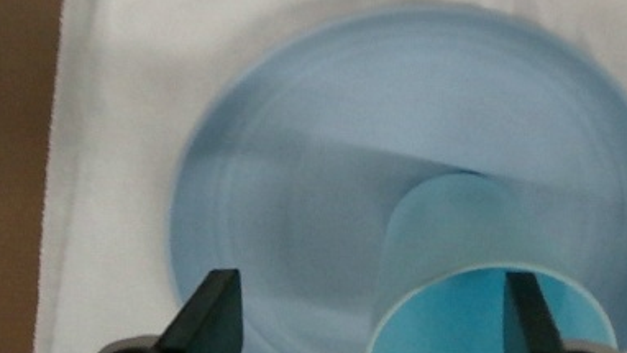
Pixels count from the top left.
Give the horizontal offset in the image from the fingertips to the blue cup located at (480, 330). 3.5 cm to the right
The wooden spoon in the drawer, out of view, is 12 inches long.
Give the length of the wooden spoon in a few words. 12 inches
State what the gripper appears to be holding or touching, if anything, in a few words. The turquoise cup, by its rim
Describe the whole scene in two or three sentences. A light blue plate rests on a white cloth, with a brown surface visible along the left edge. A turquoise cup is tilted over the plate with its opening toward the bottom of the view. Two dark gripper fingers reach in from the bottom edge, one of them inside the cup's opening.
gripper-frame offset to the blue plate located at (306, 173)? 3.1 cm to the left, 1.8 cm up and 9.1 cm forward
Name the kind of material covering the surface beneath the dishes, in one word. Cloth
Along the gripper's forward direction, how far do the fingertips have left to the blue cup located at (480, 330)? Around 6.0 cm
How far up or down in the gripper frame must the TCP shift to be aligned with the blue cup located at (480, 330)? 3.2 cm down
